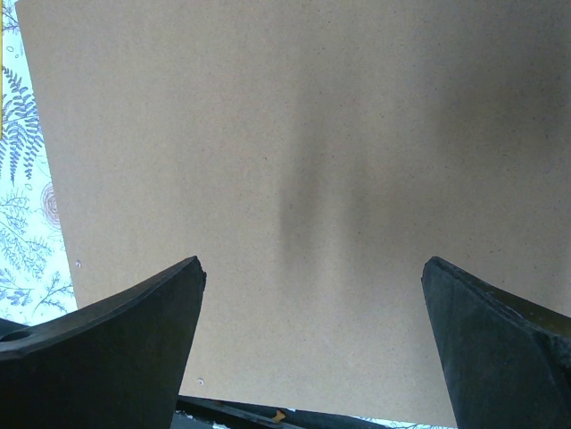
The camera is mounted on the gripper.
**How far away from the viewer does the spot at pixel (97,339) sit? Give it in inches.**
3 inches

**depth from camera for the spot at pixel (201,68)
Give it in inches.**
9 inches

**please estimate depth for the spot at pixel (402,255)
Give it in inches.**
8 inches

